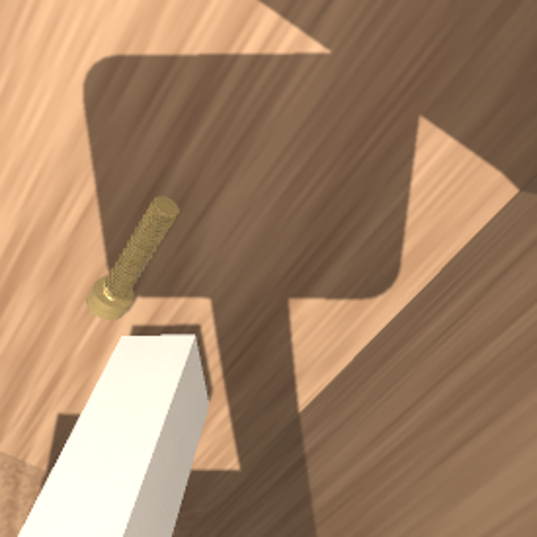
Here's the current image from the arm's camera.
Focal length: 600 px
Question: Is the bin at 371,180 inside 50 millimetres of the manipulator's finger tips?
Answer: Yes.

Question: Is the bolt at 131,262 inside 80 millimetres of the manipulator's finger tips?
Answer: Yes.

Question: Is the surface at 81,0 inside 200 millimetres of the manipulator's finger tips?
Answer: Yes.

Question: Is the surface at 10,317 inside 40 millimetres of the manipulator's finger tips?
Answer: No.

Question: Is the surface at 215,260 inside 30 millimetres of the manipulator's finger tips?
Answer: No.

